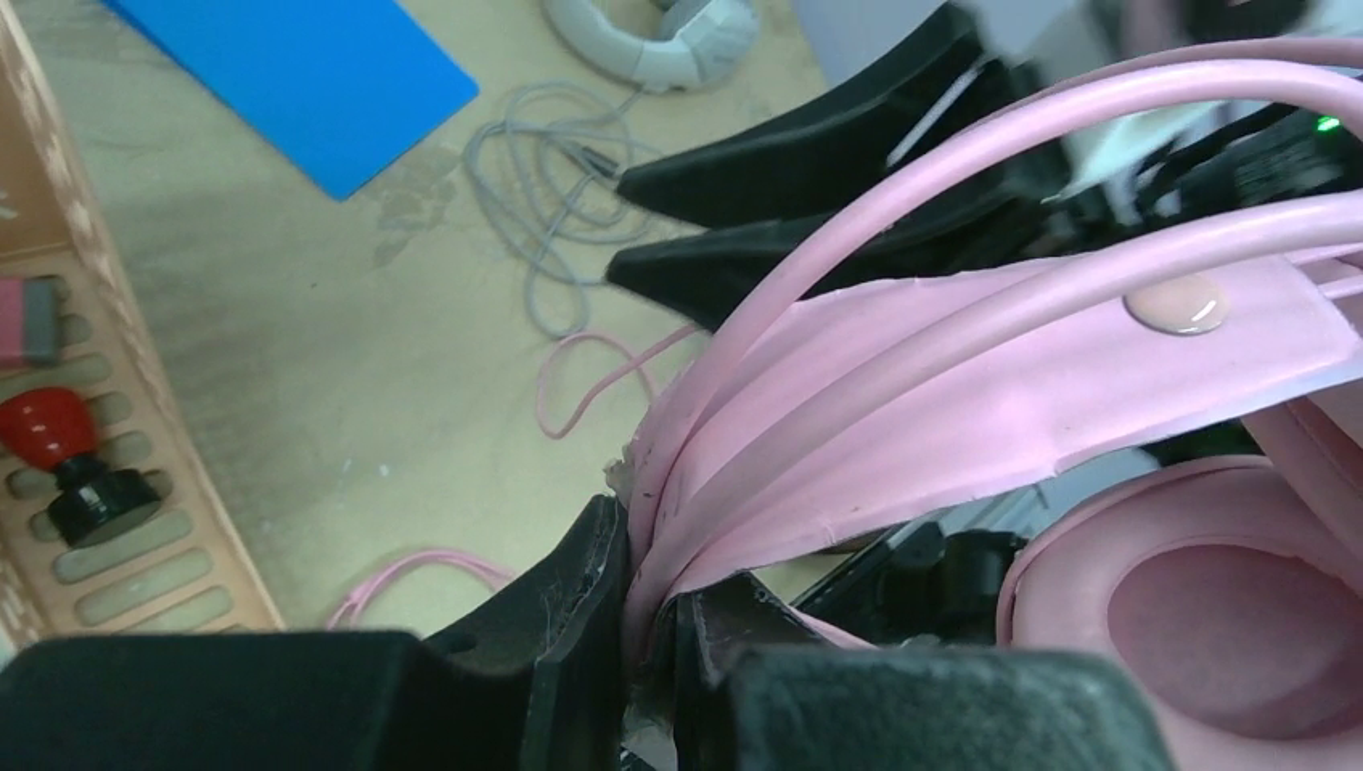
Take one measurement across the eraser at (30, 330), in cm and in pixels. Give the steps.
Actual size: about 4.3 cm
Opposite edges: (30, 280), (30, 365)
Size in the image = 365 - 280 = 85 px
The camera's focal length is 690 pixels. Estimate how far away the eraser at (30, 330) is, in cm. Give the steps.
Depth = focal length * actual size / size in the image = 690 * 4.3 / 85 = 34.9 cm
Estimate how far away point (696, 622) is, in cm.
7.9
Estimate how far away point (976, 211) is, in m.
0.167
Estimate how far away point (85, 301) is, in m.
0.371
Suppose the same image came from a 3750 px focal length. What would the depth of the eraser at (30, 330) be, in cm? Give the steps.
Depth = focal length * actual size / size in the image = 3750 * 4.3 / 85 = 189.7 cm
